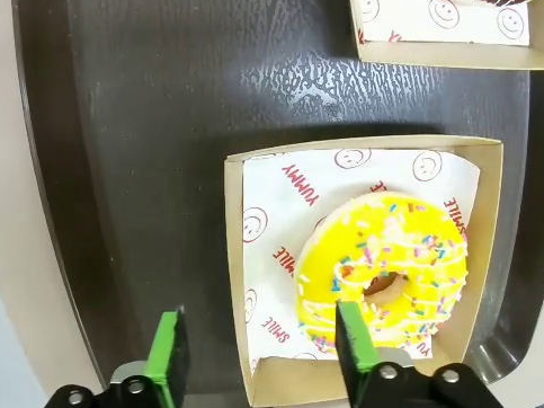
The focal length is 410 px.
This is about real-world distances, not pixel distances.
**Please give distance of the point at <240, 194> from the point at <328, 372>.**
12.1 centimetres

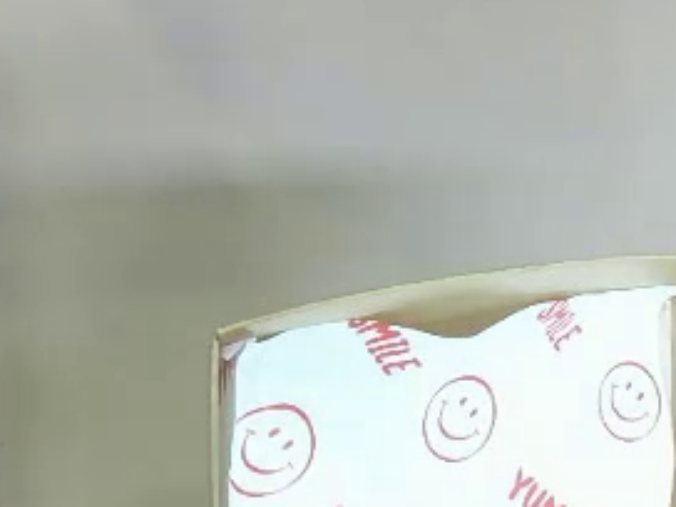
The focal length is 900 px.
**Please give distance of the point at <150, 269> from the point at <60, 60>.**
8.5 centimetres

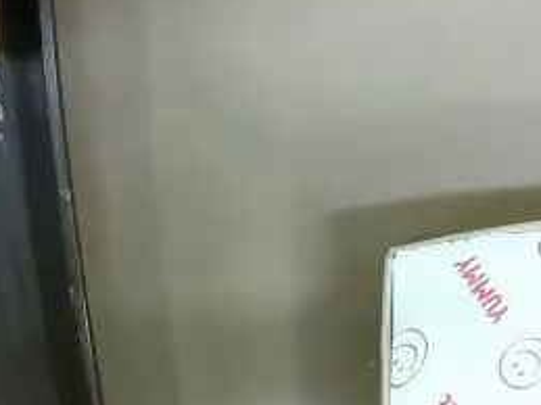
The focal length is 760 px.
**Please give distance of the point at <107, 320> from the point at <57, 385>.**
2.5 centimetres

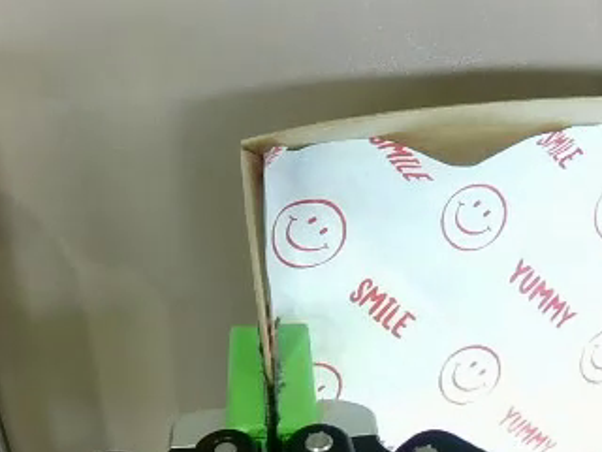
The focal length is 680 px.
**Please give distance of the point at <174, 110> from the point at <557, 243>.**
9.9 centimetres

